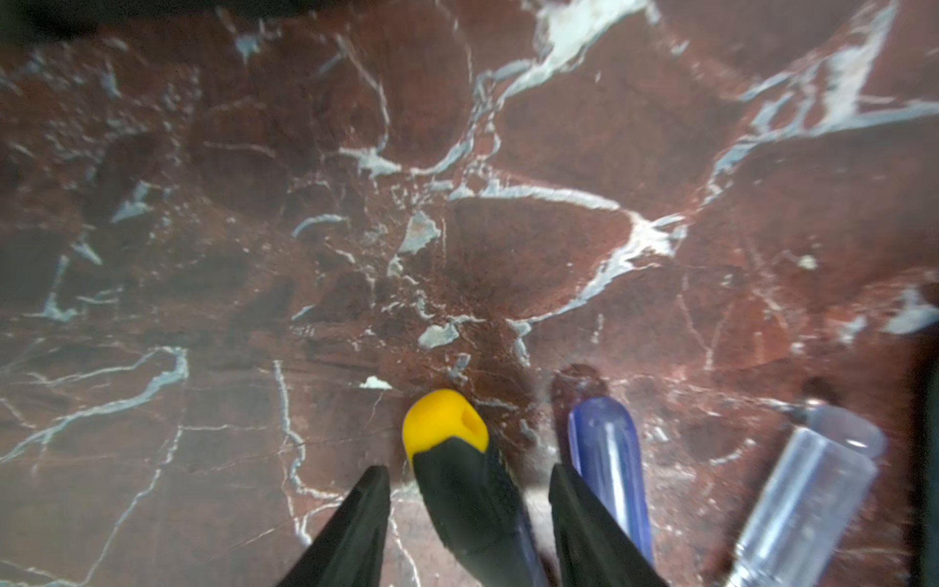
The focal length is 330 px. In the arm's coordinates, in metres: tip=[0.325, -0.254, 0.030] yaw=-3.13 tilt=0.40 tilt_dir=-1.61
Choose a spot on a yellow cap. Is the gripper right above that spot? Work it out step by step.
Yellow cap: at (441, 417)
Where the gripper would land: (469, 478)
Error right in the picture ≈ -0.008 m
Error up in the picture ≈ 0.019 m
Picture right, in the arm's axes = (cos(yaw), sin(yaw)) = (cos(-3.13), sin(-3.13)) = (-1.000, -0.012)
Picture up, in the arm's axes = (-sin(yaw), cos(yaw)) = (0.012, -1.000)
Move = error right × picture right + error up × picture up = -0.008 × (-1.000, -0.012) + 0.019 × (0.012, -1.000) = (0.008, -0.019) m
Target = tip + move = (0.325, -0.254) + (0.008, -0.019) = (0.333, -0.273) m
Distance to move = √(0.008² + (-0.019)²) = 0.021 m
Lined up (within 0.02 m)? 0.021 ≥ 0.02, so no
